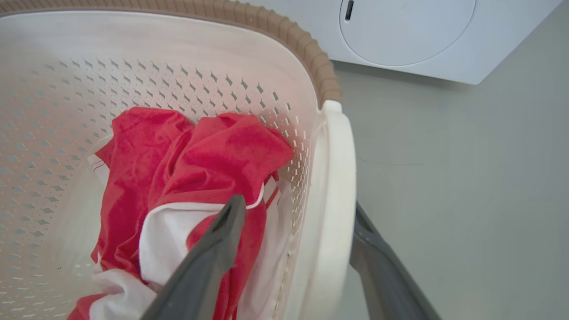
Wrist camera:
Now find how far the garment at pixel (198, 156) is from the white washing machine at pixel (409, 24).
Answer:
0.225 m
From this vantage point, how far off is the spot at (459, 56)?
Answer:
0.238 m
The garment at pixel (198, 156) or the white washing machine at pixel (409, 24): which one is nearer the camera?
Answer:
the garment
Would the spot at (21, 76) be farther from the viewpoint than the spot at (484, 69)?
Answer:
no
If I'm looking through this camera, how far away is the spot at (287, 118)?
Answer:
0.164 m
Distance of the spot at (457, 204) from camera < 0.5 m?
Answer:
yes
Please report the distance between the lens and the spot at (496, 29).
Answer:
0.208 m
Distance of the spot at (459, 56) relative to the spot at (484, 69)?
Answer:
0.033 m
